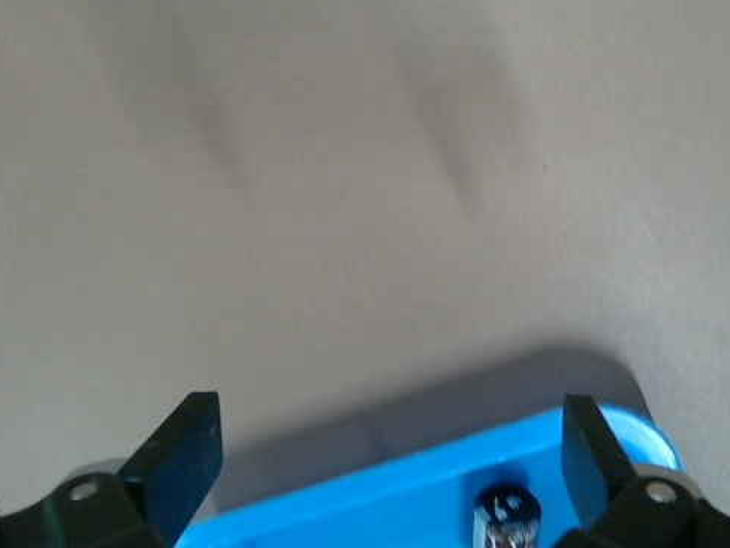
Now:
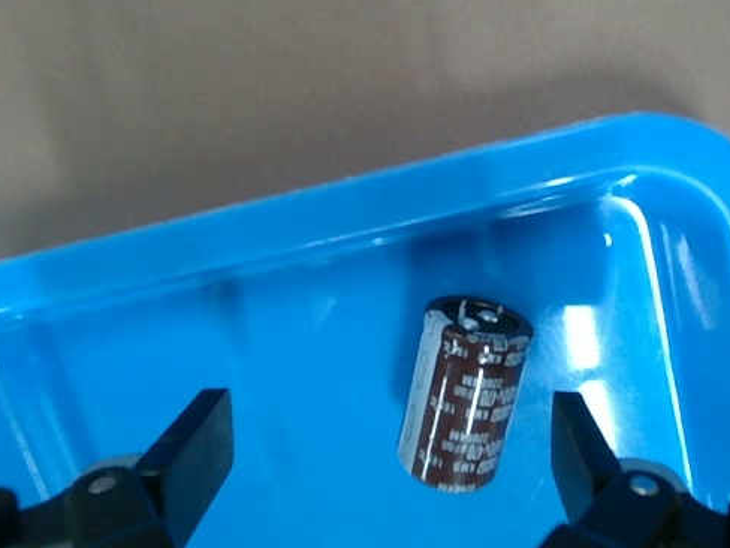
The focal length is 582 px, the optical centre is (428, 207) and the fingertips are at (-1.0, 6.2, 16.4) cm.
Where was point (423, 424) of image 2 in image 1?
out of view
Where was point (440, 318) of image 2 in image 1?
[483, 513]
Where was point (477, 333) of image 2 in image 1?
[506, 524]
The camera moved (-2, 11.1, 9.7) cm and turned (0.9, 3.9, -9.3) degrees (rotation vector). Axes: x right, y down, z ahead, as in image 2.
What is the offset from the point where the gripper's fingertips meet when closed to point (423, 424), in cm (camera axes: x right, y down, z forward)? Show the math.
In image 1: out of view, so can't triangulate
Depth ≈ 15.5 cm
Right of the camera = (x - centre x) × depth / focal length = (423 - 428) × 15.5 / 582 = -0.1 cm
Down from the camera = (y - centre y) × depth / focal length = (424 - 207) × 15.5 / 582 = 5.8 cm
Offset = (right, down, depth) - fingertips = (-0.1, 5.8, 15.5) - (-1.0, 6.2, 16.4) = (0.9, -0.4, -0.9) cm
Between the fingers? yes
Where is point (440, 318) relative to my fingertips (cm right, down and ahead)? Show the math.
In image 1: (483, 513)
Lens distortion: small
Corrected for the turn = (483, 513) rotated by (-0.9, -3.9, 9.3) degrees = (392, 526)
Disparity in y = 526 - 318 = 208 px
Pixels from centre = 526 - 207 = 319 px
Depth = (focal length × move down - pixels from centre × move ahead) / disparity = (582 × 11.1 - 319 × 9.7) / 208 = (6460.2 - 3094.3) / 208 = 3365.9 / 208 = 16.2 cm
Right of the camera = (x - centre x) × depth / focal length = (440 - 428) × 16.2 / 582 = 0.3 cm
Down from the camera = (y - centre y) × depth / focal length = (318 - 207) × 16.2 / 582 = 3.1 cm
Offset = (right, down, depth) - fingertips = (0.3, 3.1, 16.2) - (-1.0, 6.2, 16.4) = (1.3, -3.1, -0.2) cm
Between the fingers? no
